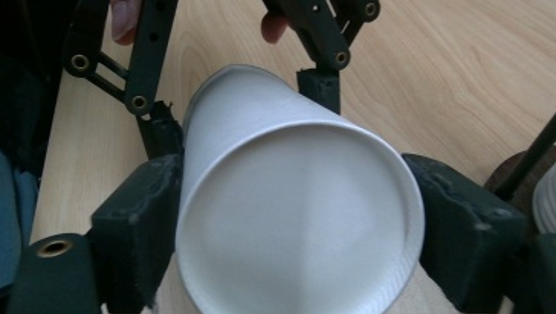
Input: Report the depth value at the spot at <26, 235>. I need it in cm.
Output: 20.7 cm.
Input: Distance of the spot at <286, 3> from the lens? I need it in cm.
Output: 13.4 cm.
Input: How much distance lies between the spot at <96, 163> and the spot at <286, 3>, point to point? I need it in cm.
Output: 18.7 cm.
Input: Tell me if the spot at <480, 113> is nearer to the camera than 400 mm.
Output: Yes.
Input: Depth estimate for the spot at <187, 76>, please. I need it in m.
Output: 0.291 m.
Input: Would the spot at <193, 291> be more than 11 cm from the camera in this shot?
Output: No.
